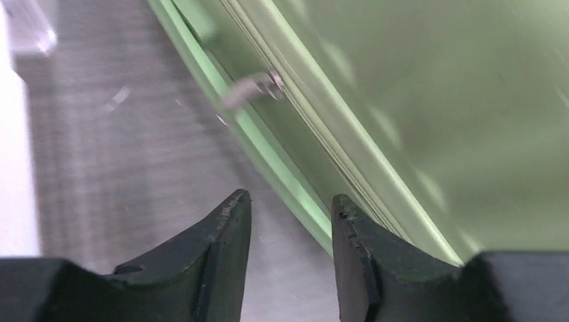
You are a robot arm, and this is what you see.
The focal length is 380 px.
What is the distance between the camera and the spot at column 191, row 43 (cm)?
20.2 centimeters
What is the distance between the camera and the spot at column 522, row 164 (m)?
0.106 meters
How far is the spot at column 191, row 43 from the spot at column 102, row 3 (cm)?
13.0 centimeters
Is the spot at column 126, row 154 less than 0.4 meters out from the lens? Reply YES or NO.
YES
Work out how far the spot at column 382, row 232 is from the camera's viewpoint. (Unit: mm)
100 millimeters
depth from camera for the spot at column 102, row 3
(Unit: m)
0.282 meters
